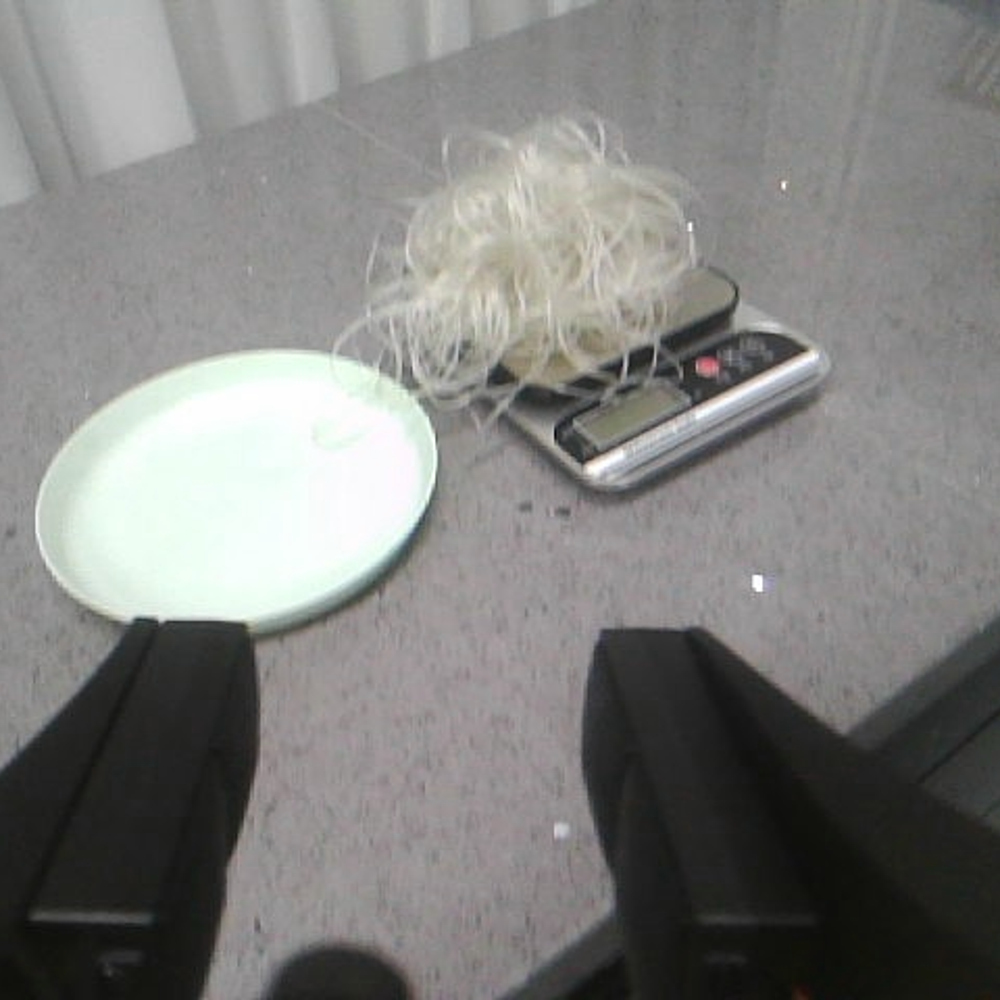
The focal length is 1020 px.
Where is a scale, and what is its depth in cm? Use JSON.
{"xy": [678, 396], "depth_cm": 48.0}
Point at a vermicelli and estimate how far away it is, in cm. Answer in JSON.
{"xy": [540, 253], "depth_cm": 46.0}
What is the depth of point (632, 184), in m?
0.48
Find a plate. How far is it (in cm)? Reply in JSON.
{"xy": [238, 488], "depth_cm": 48.0}
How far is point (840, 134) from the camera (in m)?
0.70
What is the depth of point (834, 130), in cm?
70.3
